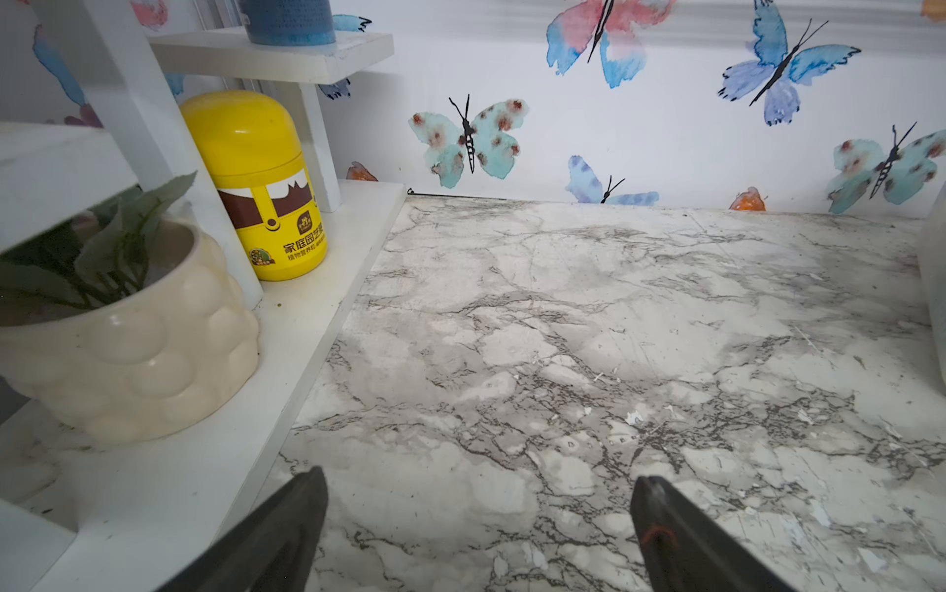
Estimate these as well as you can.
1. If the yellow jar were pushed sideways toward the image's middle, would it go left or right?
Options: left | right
right
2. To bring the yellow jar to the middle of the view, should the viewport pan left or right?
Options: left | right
left
